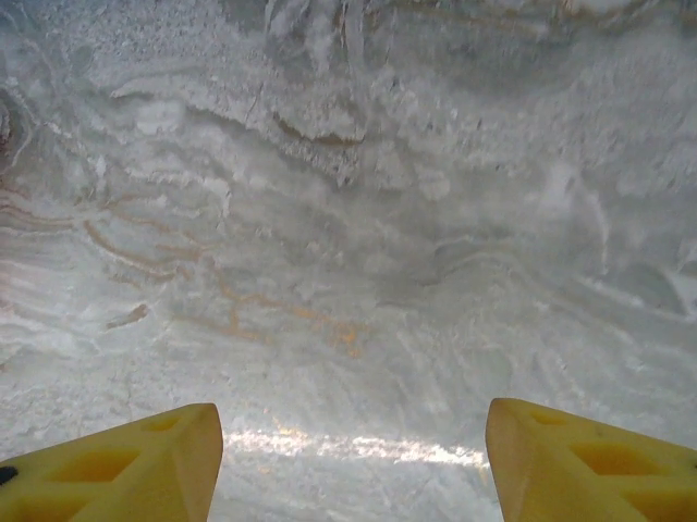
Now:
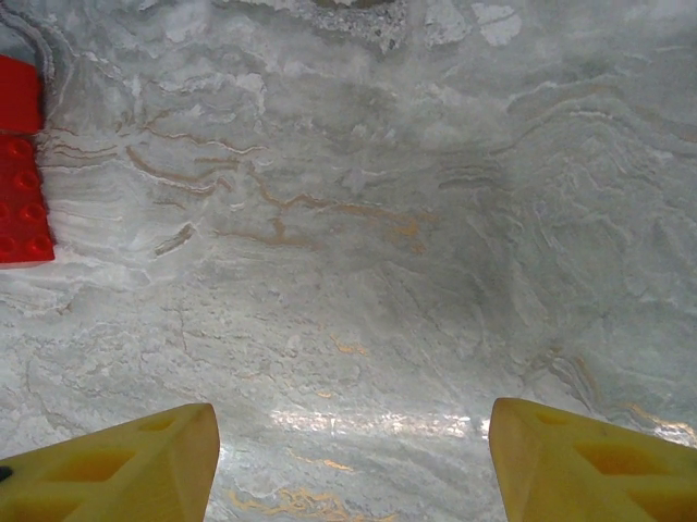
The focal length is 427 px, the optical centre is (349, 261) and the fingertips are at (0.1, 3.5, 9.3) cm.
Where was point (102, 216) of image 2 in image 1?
[51, 283]
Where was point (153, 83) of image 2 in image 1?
[118, 167]
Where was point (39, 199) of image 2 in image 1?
out of view
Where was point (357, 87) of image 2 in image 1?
[314, 210]
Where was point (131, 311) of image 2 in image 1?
[74, 378]
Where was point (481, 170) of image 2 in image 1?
[411, 297]
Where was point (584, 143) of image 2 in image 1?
[490, 287]
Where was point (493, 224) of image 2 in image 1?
[417, 341]
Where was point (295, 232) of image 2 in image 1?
[248, 325]
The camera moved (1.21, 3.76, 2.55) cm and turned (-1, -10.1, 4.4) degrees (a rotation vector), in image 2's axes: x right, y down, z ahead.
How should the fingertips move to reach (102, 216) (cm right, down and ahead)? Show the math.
Same point in image 1: (51, 283)
Lens distortion: small
Corrected for the turn = (51, 283) rotated by (1, 10.1, -4.4) degrees = (154, 292)
Shift in y = 292 - 216 = 76 px
Pixels from centre = 292 - 261 = 31 px
Depth = (focal length * move down - pixels from centre * move ahead) / shift = (427 * 3.76 - 31 * 2.55) / 76 = (1605.52 - 79.05) / 76 = 1526.47 / 76 = 20.1 cm
Right of the camera ~ -11.8 cm
Down from the camera ~ -2.1 cm
From the fingertips = (right, down, depth) - fingertips = (-11.8, -2.1, 20.1) - (0.1, 3.5, 9.3) = (-11.9, -5.6, 10.8) cm
Between the fingers? no
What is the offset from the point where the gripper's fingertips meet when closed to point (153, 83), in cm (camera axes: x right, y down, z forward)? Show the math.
Same point in image 1: (118, 167)
Lens distortion: small
Corrected for the turn = (118, 167) rotated by (1, 10.1, -4.4) degrees = (201, 180)
Shift in y = 180 - 83 = 97 px
Pixels from centre = 180 - 261 = -81 px
Depth = (focal length * move down - pixels from centre * move ahead) / shift = (427 * 3.76 - (-81) * 2.55) / 97 = (1605.52 - (-206.55)) / 97 = 1812.07 / 97 = 18.7 cm
Right of the camera ~ -8.8 cm
Down from the camera ~ -8.0 cm
From the fingertips = (right, down, depth) - fingertips = (-8.8, -8.0, 18.7) - (0.1, 3.5, 9.3) = (-8.9, -11.5, 9.4) cm
Between the fingers? no
